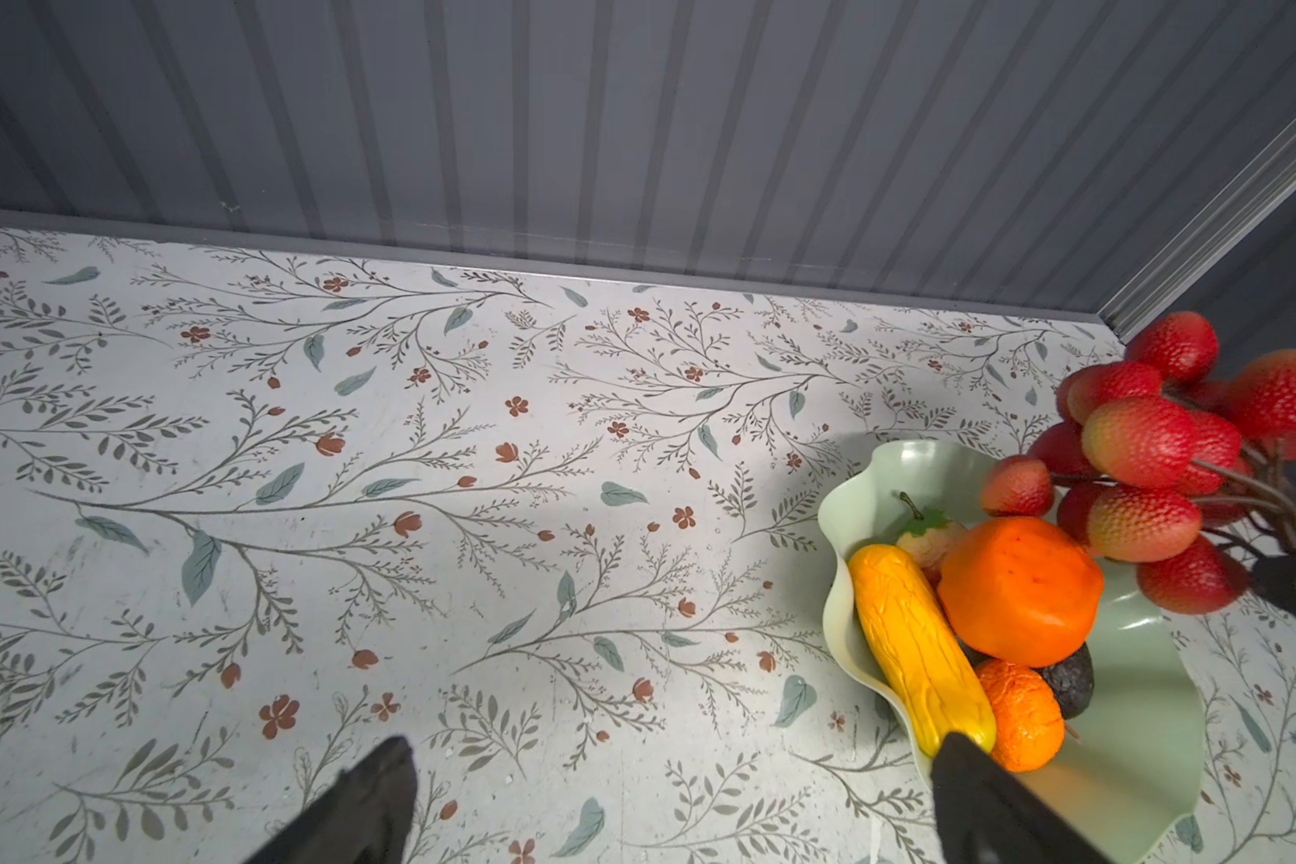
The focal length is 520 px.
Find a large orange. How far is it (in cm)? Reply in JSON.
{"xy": [1021, 586], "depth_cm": 26.1}
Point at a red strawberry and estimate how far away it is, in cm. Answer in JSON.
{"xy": [1176, 343], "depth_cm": 25.7}
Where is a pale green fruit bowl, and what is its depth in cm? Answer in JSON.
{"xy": [1118, 783], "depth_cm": 27.4}
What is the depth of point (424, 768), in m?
0.25
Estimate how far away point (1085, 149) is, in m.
0.51
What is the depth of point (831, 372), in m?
0.48
